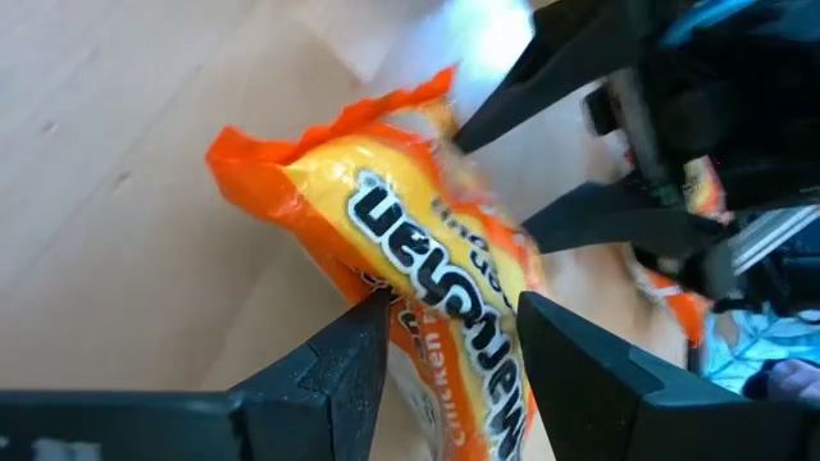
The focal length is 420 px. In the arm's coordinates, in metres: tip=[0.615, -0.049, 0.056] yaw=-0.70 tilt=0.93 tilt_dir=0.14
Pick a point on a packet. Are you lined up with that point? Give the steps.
Packet: at (379, 199)
Going straight down, the gripper lands at: (452, 307)
Gap right in the image ≈ -0.023 m
Gap up in the image ≈ 0.025 m
Image right, in the arm's axes = (cos(yaw), sin(yaw)) = (cos(-0.70), sin(-0.70)) = (0.765, -0.644)
Image up, in the arm's axes = (-sin(yaw), cos(yaw)) = (0.644, 0.765)
Move = gap right · image right + gap up · image up = -0.023 · (0.765, -0.644) + 0.025 · (0.644, 0.765) = (-0.001, 0.034) m
New position = tip + move = (0.615, -0.049) + (-0.001, 0.034) = (0.614, -0.015) m
Distance to move = √((-0.001)² + 0.034²) = 0.034 m
Lined up (within 0.02 m)? 0.034 ≥ 0.02, so no
